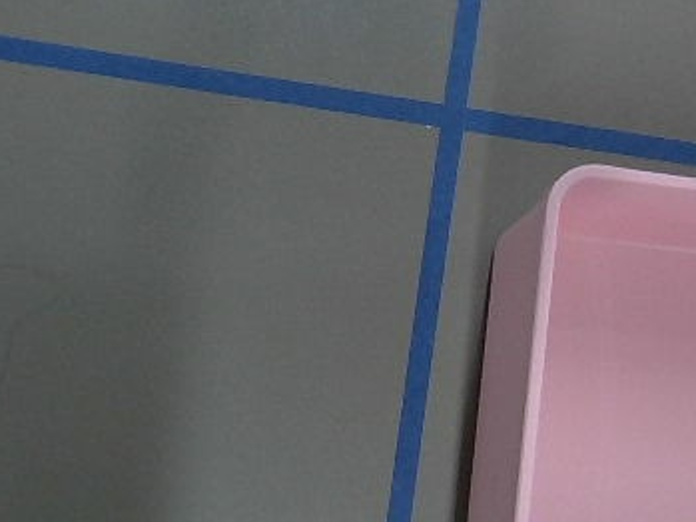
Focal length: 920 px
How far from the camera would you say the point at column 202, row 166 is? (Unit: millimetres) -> 386 millimetres from the camera.
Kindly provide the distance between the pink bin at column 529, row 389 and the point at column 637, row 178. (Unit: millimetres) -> Somewhere around 76 millimetres.
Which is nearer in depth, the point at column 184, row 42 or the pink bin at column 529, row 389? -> The nearer one is the pink bin at column 529, row 389.
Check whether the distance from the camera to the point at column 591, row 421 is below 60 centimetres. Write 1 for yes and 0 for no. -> 1
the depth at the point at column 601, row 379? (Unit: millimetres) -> That's 395 millimetres.
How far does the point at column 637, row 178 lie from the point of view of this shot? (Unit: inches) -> About 11.6 inches from the camera.
